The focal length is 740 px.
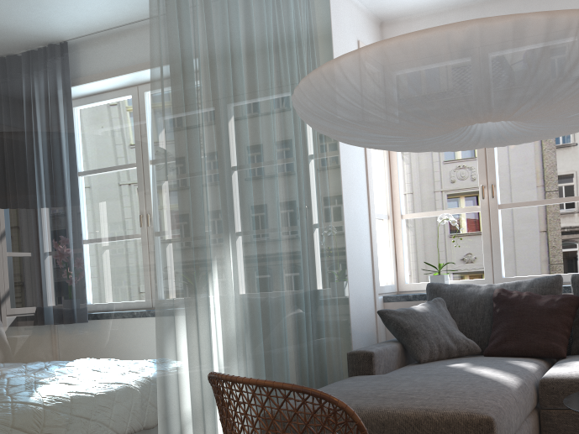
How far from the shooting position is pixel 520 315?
13.8ft

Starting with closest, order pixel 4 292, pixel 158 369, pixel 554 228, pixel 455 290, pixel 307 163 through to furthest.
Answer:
1. pixel 4 292
2. pixel 158 369
3. pixel 307 163
4. pixel 455 290
5. pixel 554 228

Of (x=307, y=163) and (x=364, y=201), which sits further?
(x=364, y=201)

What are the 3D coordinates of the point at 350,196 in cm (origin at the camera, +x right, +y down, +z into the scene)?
(39, -13, 473)

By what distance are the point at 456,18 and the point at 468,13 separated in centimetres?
8

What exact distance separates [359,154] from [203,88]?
1.86 metres

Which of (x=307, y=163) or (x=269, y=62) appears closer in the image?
(x=269, y=62)

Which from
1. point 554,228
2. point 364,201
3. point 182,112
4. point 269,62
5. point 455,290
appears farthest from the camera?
point 554,228

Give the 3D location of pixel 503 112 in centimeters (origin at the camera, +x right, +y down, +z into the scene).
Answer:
(71, -35, 252)

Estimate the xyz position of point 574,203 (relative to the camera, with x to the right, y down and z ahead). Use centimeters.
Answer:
(2213, -100, 5814)

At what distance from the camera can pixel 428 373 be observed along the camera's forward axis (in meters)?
3.60

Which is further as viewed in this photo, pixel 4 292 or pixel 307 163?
pixel 307 163

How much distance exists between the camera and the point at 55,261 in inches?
92.6

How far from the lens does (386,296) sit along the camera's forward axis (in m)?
5.09

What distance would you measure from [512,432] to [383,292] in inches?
90.6

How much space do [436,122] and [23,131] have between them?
1352 millimetres

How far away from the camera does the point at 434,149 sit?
314 centimetres

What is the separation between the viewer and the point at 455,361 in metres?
4.06

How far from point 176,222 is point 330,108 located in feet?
2.58

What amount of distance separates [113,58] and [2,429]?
136 centimetres

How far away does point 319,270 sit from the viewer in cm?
418

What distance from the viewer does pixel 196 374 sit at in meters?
2.98

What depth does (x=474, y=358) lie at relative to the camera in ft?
13.7
